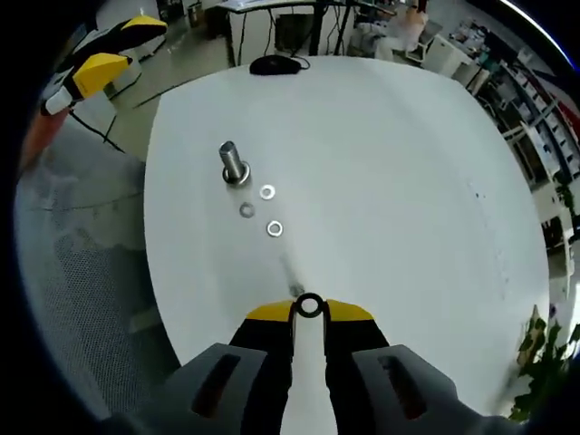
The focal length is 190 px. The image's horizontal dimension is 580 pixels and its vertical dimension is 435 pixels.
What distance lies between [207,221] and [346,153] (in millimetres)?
215

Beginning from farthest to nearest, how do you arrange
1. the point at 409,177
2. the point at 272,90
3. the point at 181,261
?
the point at 272,90, the point at 409,177, the point at 181,261

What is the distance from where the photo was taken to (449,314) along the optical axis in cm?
20.6

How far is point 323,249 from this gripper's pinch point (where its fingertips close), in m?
0.10

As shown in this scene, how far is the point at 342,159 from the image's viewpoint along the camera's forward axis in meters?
0.27

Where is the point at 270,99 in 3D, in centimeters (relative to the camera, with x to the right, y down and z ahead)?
(-6.5, -21.3, 29.8)

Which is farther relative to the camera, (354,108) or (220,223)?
(354,108)

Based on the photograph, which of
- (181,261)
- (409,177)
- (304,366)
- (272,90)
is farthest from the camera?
(272,90)

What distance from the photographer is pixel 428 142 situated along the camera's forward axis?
30.9cm

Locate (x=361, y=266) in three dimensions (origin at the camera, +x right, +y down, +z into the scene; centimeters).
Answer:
(6.6, 6.0, 21.9)

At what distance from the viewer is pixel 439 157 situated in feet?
0.99

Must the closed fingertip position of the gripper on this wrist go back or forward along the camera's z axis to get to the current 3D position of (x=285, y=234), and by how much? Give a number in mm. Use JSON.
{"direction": "forward", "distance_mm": 95}

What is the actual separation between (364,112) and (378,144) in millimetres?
79

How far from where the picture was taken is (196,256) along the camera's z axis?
201 mm

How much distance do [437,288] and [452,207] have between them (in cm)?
14.5

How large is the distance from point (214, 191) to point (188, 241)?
0.07m

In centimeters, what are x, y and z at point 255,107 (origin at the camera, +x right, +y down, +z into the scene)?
(-8.9, -19.0, 28.7)

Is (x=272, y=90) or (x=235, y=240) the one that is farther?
(x=272, y=90)

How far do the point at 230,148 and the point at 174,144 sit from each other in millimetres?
170

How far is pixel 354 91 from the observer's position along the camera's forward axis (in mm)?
333

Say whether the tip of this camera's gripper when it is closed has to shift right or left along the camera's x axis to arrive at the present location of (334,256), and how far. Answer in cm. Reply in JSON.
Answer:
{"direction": "right", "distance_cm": 2.2}

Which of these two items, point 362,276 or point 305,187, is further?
point 305,187

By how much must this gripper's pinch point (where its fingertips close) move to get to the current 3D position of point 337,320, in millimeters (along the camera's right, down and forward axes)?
(4, -6, -46)

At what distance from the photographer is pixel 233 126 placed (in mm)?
269

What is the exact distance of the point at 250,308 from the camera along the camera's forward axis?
191mm

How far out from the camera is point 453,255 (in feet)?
0.78

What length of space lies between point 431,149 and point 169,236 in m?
0.47
